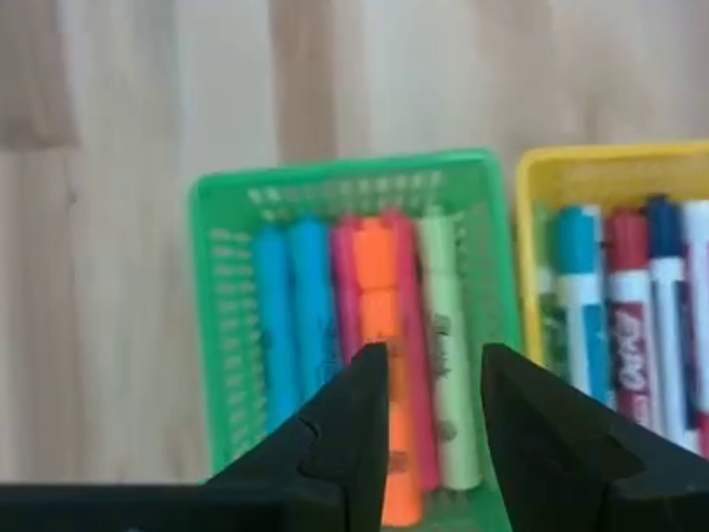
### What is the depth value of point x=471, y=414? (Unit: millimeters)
around 237 millimetres

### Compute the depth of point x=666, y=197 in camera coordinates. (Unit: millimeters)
around 236 millimetres

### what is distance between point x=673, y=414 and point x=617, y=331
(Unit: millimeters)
around 43 millimetres

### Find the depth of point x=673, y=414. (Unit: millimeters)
around 232 millimetres

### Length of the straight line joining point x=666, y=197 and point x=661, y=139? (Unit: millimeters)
around 37 millimetres

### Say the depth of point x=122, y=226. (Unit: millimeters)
around 263 millimetres

